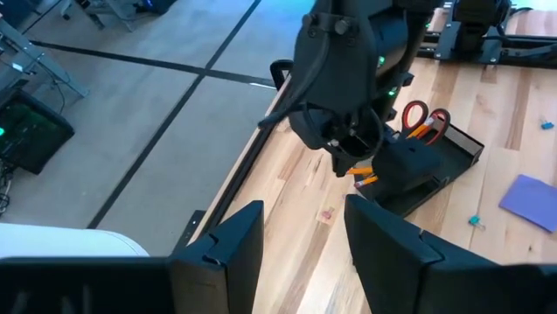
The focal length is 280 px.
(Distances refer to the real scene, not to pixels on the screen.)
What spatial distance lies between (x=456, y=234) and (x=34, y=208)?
2.636 meters

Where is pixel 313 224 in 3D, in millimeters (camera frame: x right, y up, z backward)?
(68, -131, -550)

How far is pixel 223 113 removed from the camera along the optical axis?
6.589 feet

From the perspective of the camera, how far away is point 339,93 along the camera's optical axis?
0.201 m

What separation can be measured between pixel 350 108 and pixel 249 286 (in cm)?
15.6

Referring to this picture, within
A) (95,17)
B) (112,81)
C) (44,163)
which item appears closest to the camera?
(44,163)

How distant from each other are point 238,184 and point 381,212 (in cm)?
56.7

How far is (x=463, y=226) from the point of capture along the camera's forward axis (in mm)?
473

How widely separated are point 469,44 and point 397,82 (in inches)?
19.87

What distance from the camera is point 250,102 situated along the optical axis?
6.532 ft

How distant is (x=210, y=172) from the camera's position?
1766mm

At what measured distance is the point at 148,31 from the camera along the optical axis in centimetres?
294.1

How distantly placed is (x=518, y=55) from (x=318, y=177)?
49.4 centimetres

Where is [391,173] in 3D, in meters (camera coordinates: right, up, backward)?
(0.101, -0.015, -0.253)

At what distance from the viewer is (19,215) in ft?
6.778

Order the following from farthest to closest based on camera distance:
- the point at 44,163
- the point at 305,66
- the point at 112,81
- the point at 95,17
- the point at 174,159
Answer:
the point at 95,17 > the point at 112,81 > the point at 44,163 > the point at 174,159 > the point at 305,66

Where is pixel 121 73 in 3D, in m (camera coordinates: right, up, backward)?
(-1.477, 0.785, -2.672)

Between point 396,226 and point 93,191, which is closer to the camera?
point 396,226

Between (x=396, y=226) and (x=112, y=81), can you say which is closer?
(x=396, y=226)

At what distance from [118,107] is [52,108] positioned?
74.3cm

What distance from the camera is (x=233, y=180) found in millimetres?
643

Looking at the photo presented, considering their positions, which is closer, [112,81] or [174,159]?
[174,159]

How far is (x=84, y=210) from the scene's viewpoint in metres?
1.909
